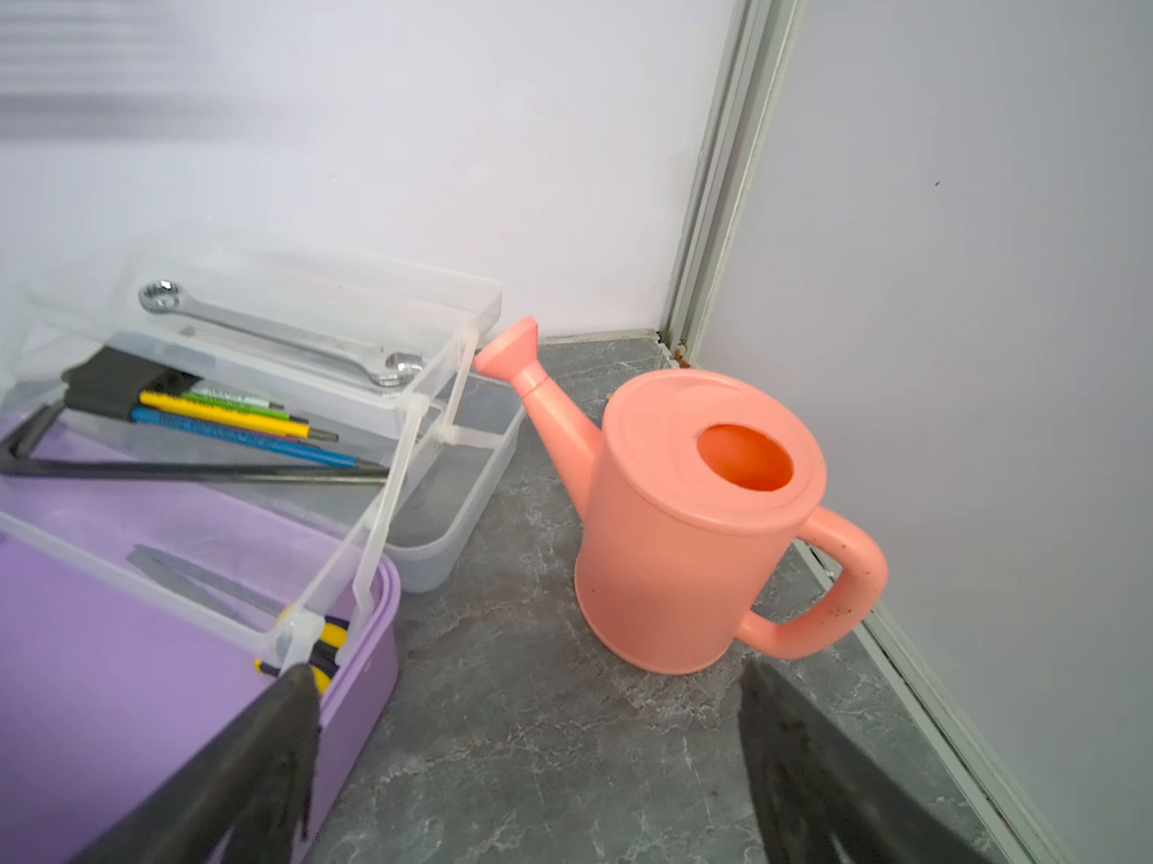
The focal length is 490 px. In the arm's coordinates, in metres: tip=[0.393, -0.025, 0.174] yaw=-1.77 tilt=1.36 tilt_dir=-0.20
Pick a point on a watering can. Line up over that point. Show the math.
Watering can: at (692, 523)
Where the gripper would land: below the picture
Gap right in the picture: about 0.066 m
Gap up in the picture: about 0.084 m
Picture right, in the arm's axes = (cos(yaw), sin(yaw)) = (cos(-1.77), sin(-1.77)) = (-0.198, -0.980)
Picture up, in the arm's axes = (-sin(yaw), cos(yaw)) = (0.980, -0.198)
Move = gap right * picture right + gap up * picture up = 0.066 * (-0.198, -0.980) + 0.084 * (0.980, -0.198) = (0.069, -0.081) m
Goal = tip + move = (0.393, -0.025) + (0.069, -0.081) = (0.462, -0.106) m
Distance to move = sqrt(0.069^2 + (-0.081)^2) = 0.106 m
Lined up already (within 0.02 m)? 0.106 >= 0.02, so no
